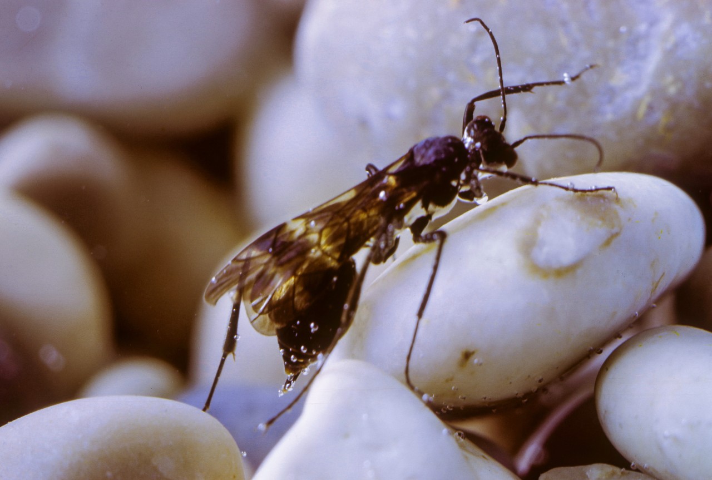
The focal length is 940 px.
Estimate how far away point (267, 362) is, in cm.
3.1
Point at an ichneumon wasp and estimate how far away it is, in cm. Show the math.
Pixel: (368, 217)
Edges: (203, 408), (590, 66)
Size in pixels = √((590 - 203)² + (408 - 66)²) = 516 px
Physical size ≈ 1.5 cm
Distance = focal length · physical size / size in pixels = 940 · 1.5 / 516 = 2.7 cm
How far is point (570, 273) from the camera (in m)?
0.025
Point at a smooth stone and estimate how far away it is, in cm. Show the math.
Pixel: (528, 287)
Edges: (337, 355), (698, 210)
Size in pixels = √((698 - 337)² + (355 - 210)²) = 389 px
Physical size ≈ 1.1 cm
Distance = focal length · physical size / size in pixels = 940 · 1.1 / 389 = 2.7 cm
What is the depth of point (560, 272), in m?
0.025
